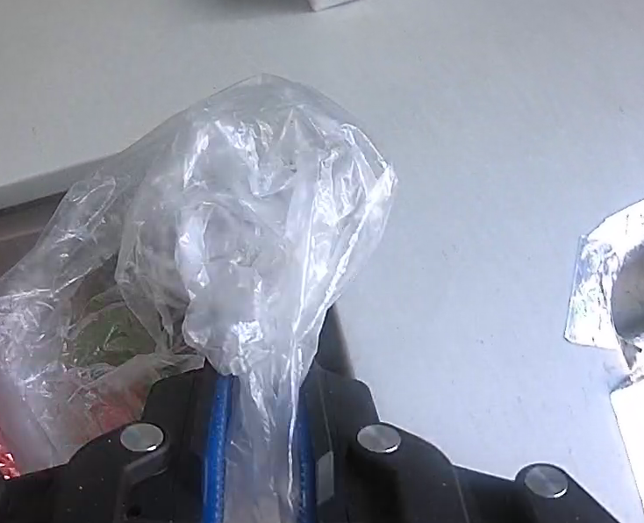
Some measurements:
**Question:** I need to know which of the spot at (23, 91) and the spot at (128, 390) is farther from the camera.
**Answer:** The spot at (23, 91) lies farther out.

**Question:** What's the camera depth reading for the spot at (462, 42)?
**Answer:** I'd estimate 11.1 inches.

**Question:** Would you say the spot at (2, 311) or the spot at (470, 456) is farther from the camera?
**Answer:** Farther: the spot at (470, 456)

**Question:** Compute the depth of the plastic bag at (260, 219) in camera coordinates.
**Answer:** That's 4.0 inches.

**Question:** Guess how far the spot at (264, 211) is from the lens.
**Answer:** 4.0 inches or so.

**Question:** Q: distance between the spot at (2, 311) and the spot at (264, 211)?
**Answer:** 2.9 inches or so.

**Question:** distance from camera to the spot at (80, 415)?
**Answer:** I'd estimate 4.1 inches.

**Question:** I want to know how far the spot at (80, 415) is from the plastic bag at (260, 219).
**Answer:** It's about 2.3 inches.

